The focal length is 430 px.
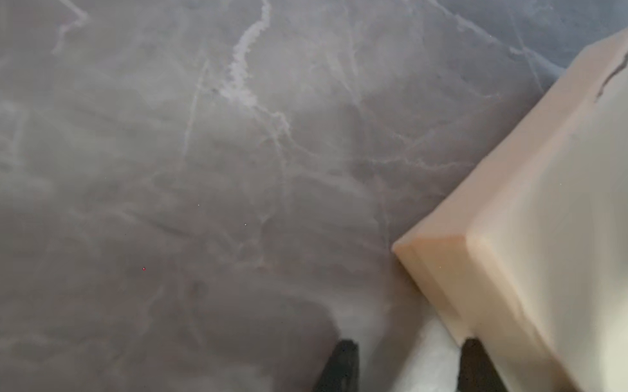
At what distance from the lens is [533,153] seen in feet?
0.274

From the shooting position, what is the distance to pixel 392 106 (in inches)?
4.54

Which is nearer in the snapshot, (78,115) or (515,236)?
(515,236)

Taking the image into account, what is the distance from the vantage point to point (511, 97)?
0.126 m

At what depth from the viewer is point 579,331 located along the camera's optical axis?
77 millimetres

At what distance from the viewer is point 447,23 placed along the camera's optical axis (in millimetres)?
122

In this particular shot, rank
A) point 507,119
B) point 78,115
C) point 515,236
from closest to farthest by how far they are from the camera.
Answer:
point 515,236, point 78,115, point 507,119

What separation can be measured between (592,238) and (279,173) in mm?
70

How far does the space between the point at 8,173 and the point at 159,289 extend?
34mm

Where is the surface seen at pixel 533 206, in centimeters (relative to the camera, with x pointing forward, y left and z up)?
(7.8, -4.2, -0.2)

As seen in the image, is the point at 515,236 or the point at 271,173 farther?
the point at 271,173

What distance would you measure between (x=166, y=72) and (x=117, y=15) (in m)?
0.015

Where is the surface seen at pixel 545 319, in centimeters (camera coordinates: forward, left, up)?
(7.6, -4.2, -2.1)

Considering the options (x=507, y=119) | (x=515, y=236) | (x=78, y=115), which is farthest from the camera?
(x=507, y=119)

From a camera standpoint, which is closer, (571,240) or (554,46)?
(571,240)

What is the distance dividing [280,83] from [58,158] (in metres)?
0.045

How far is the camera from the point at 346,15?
4.48 inches

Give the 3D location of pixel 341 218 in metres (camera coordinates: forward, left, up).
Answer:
(0.110, -0.008, -0.005)

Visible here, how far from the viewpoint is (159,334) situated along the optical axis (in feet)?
0.326

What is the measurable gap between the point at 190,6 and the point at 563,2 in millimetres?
125

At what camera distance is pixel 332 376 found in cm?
8.9

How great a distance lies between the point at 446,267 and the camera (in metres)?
0.088

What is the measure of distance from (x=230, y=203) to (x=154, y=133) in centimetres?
2.1
